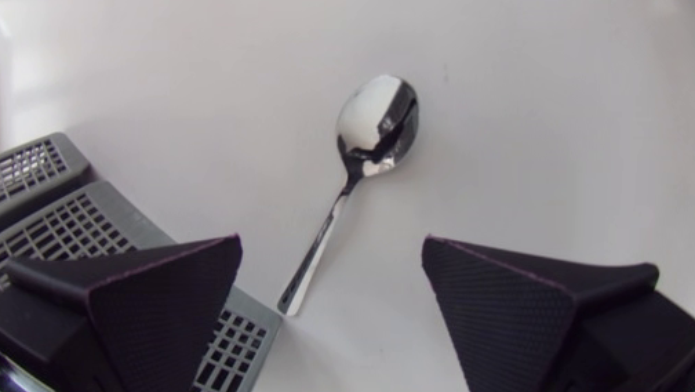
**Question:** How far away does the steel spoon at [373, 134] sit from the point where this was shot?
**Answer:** 10.6 cm

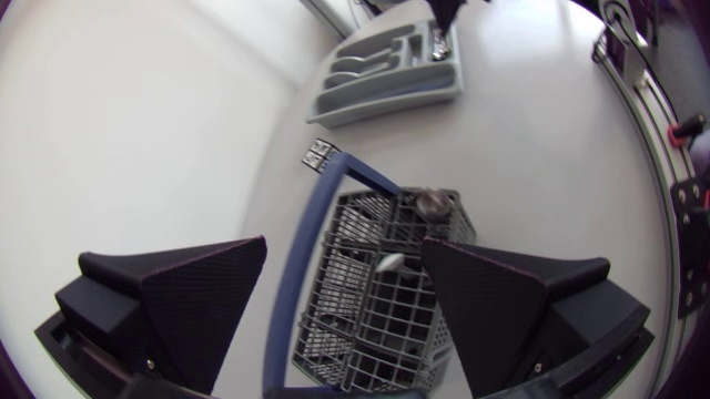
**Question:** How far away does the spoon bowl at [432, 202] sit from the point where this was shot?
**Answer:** 20.6 cm

